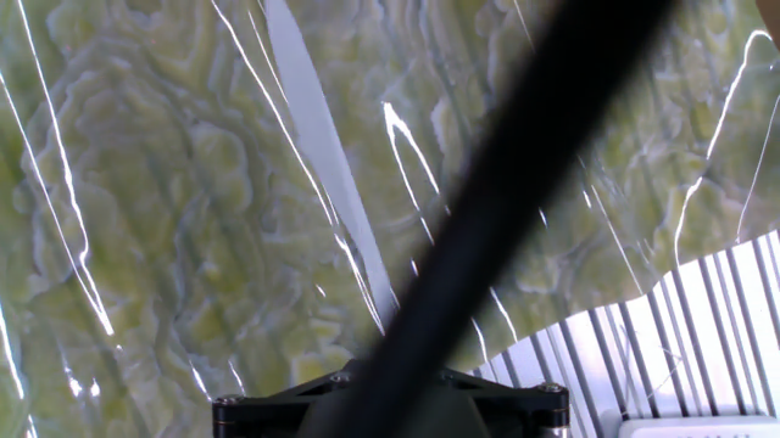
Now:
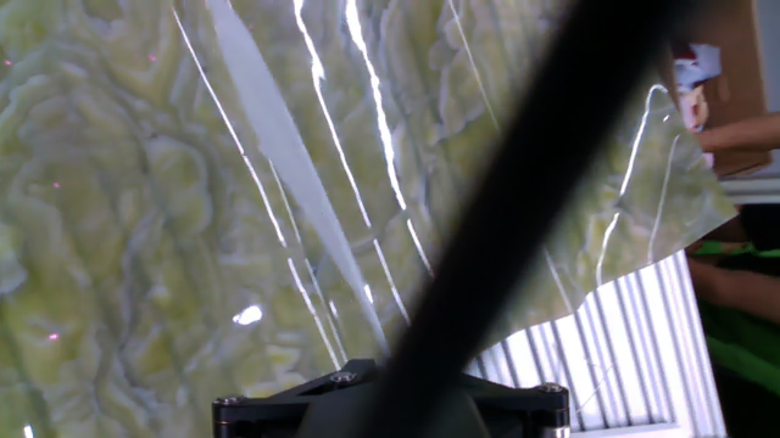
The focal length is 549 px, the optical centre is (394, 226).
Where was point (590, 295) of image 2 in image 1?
[668, 275]
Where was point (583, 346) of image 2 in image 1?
[656, 329]
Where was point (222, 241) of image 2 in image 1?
[263, 221]
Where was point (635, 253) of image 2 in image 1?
[725, 229]
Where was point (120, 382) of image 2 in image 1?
[176, 348]
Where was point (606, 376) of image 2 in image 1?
[685, 361]
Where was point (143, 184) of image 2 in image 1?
[188, 168]
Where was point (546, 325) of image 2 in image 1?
[614, 306]
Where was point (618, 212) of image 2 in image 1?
[701, 183]
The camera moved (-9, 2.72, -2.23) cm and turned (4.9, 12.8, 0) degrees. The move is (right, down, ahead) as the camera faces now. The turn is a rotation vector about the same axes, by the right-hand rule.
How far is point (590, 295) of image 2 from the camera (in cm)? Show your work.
In image 1: (668, 275)
Lens distortion: small
Corrected for the turn = (668, 275) rotated by (-4.9, -12.8, 0) degrees = (530, 317)
Shift in x = 530 - 590 = -60 px
Pixels from centre = 530 - 394 = 136 px
Depth = (focal length · move right - pixels from centre · move ahead) / shift = (549 · (-9) - 136 · (-2.23)) / (-60) = (-4941 - (-303.28)) / (-60) = -4637.72 / (-60) = 77.3 cm
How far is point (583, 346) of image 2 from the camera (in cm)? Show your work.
In image 1: (656, 329)
Lens distortion: small
Corrected for the turn = (656, 329) rotated by (-4.9, -12.8, 0) degrees = (521, 369)
Shift in x = 521 - 583 = -62 px
Pixels from centre = 521 - 394 = 127 px
Depth = (focal length · move right - pixels from centre · move ahead) / shift = (549 · (-9) - 127 · (-2.23)) / (-62) = (-4941 - (-283.21)) / (-62) = -4657.79 / (-62) = 75.1 cm
